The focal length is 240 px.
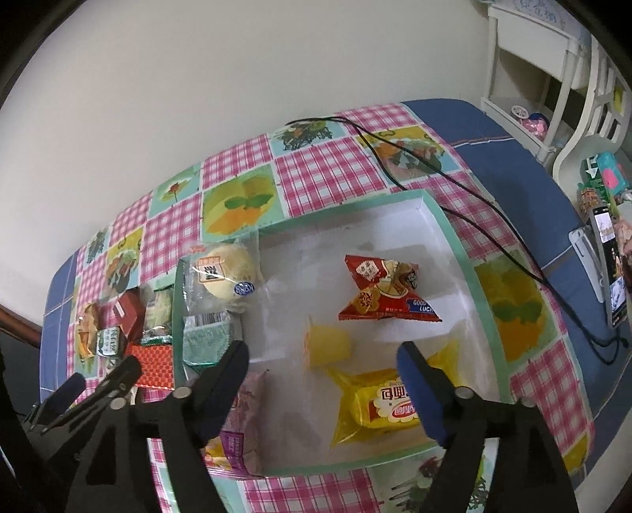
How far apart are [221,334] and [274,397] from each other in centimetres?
7.6

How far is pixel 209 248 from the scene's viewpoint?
0.22 meters

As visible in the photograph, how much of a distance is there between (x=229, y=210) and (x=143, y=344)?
0.694 feet

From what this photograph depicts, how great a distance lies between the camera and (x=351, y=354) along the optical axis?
0.21m

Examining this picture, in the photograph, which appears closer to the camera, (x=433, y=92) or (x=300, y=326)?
(x=300, y=326)

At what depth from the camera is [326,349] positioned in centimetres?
18.8

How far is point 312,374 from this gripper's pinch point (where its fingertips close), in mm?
90

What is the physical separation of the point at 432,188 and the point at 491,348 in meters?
0.20

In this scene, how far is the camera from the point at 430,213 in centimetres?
23.5

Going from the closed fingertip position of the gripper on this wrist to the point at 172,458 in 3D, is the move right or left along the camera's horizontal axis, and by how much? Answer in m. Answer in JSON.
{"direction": "left", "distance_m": 0.040}

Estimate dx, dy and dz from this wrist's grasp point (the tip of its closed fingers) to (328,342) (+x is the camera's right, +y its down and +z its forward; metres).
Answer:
(0.005, 0.015, 0.060)

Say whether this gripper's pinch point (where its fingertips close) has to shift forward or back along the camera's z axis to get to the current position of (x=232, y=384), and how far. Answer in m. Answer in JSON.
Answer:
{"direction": "back", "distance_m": 0.043}

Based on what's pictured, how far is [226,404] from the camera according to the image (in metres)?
0.08

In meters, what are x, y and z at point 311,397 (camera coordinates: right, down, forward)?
(-0.008, 0.105, 0.196)

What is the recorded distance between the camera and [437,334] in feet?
0.65

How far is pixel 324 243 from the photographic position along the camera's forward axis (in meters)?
0.26

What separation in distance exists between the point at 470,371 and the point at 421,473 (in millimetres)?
102

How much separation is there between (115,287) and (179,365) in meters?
0.23

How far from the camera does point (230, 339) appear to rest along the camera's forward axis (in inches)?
8.10

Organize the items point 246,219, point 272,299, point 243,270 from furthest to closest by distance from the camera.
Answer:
1. point 246,219
2. point 272,299
3. point 243,270

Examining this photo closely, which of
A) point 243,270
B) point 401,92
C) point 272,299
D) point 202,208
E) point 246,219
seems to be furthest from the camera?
point 401,92

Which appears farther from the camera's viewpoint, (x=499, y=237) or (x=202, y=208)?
(x=202, y=208)

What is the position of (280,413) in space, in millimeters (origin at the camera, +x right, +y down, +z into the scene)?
(-36, 122, 194)

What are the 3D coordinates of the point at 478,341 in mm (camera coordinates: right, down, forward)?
(143, 57, 181)

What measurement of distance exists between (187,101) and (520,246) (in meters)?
0.52

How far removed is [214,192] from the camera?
32.6cm

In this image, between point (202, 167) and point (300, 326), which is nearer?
point (300, 326)
